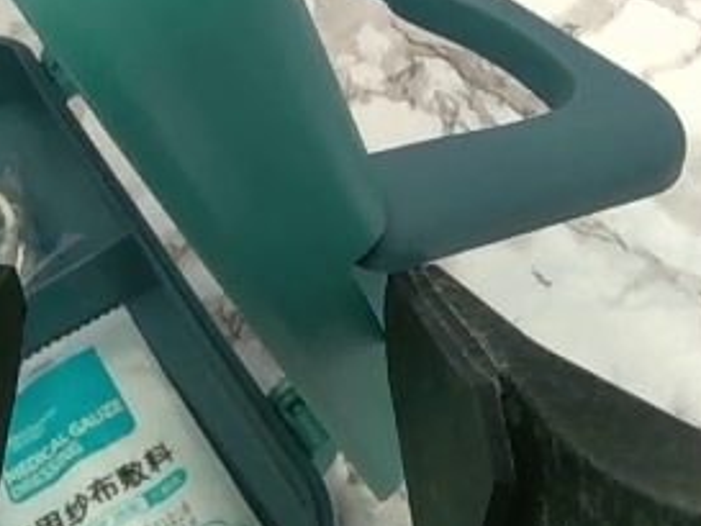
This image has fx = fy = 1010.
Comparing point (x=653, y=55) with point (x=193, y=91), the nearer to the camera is point (x=193, y=91).
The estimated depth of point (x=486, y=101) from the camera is 435 millimeters.
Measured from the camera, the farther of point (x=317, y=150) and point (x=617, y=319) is point (x=617, y=319).
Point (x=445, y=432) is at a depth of 114 millimeters.
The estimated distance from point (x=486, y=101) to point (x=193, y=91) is 338 millimeters.
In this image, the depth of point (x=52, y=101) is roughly 299 millimeters.
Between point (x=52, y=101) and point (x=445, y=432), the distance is 221 millimeters.
